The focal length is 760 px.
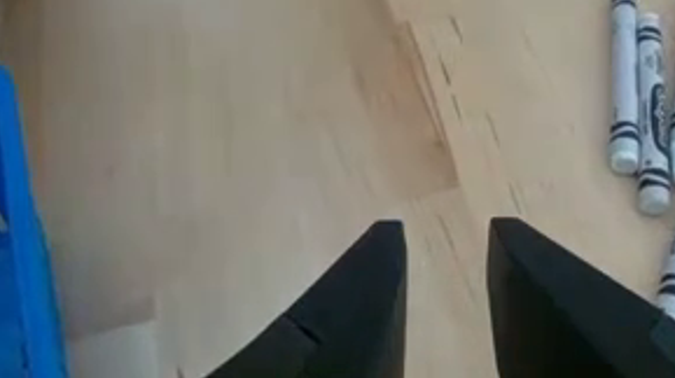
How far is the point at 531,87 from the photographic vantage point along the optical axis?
247mm

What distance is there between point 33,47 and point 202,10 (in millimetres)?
60

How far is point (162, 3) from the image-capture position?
279 millimetres

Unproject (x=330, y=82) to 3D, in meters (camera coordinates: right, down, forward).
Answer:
(-0.002, -0.036, 0.253)

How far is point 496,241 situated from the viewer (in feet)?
0.321

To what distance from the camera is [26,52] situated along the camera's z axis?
268 millimetres

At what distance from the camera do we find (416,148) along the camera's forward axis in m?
0.236

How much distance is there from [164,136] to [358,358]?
0.617ft

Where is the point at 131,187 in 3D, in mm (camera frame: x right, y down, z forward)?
(-61, -1, 233)

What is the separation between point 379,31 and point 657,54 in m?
0.095

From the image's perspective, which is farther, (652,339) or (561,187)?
(561,187)

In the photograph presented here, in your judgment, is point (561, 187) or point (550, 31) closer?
point (561, 187)

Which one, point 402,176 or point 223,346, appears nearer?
point 223,346

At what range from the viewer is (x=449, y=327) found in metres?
0.202

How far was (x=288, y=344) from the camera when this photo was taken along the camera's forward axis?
7.0 centimetres

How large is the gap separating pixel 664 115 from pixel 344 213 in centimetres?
10.5

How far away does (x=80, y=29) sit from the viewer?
27.4cm

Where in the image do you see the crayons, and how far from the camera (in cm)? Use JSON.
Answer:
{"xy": [664, 92], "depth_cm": 23.8}
